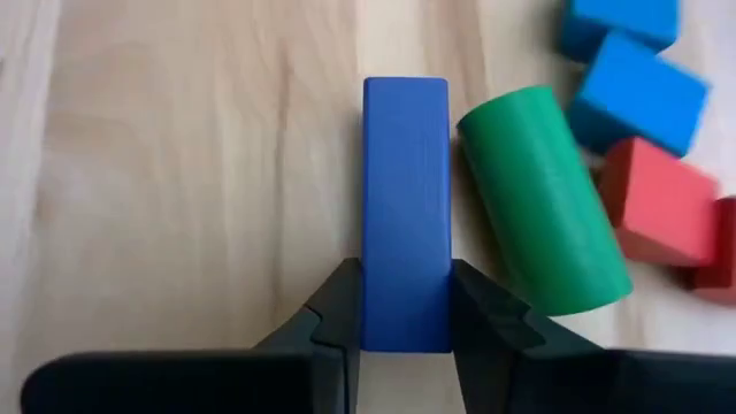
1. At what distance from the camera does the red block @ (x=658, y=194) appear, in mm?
The red block @ (x=658, y=194) sits about 107 mm away.
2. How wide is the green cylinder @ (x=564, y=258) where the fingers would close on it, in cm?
I'd put it at 2.8 cm.
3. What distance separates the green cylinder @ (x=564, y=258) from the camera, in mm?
Roughly 96 mm from the viewpoint.
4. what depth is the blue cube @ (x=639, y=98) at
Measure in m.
Roughly 0.115 m from the viewpoint.
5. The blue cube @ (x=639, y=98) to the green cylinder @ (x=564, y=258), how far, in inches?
Close to 2.4 in.
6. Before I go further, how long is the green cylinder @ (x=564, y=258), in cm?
It measures roughly 6.0 cm.
